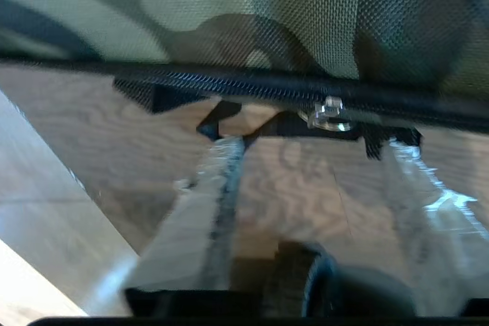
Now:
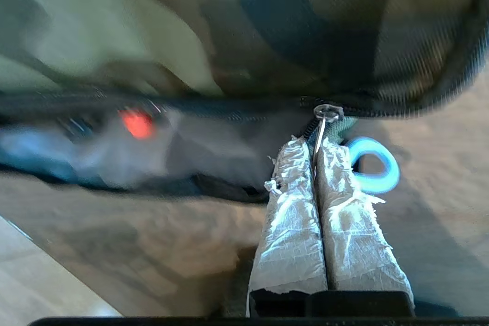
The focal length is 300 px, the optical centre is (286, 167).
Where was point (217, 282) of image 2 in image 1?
[251, 266]
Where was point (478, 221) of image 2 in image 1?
out of view
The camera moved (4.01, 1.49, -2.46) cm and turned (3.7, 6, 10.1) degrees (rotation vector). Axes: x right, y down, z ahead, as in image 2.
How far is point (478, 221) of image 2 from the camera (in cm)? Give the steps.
In image 1: out of view, so can't triangulate
Estimated depth: about 35.0 cm
